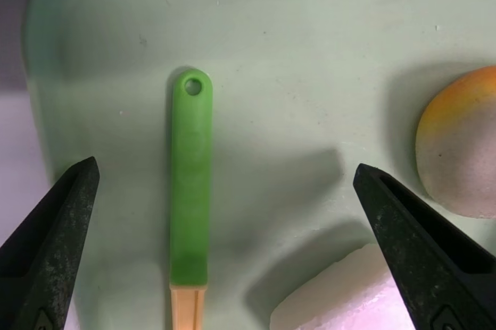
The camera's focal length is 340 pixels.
Prompt: How far away does the green handle sit from the point where this was shot?
Response: 12.4 cm

Prompt: the green handle how wide
Response: 1.5 cm

Prompt: how big is the green handle lengthwise
Response: 8.1 cm

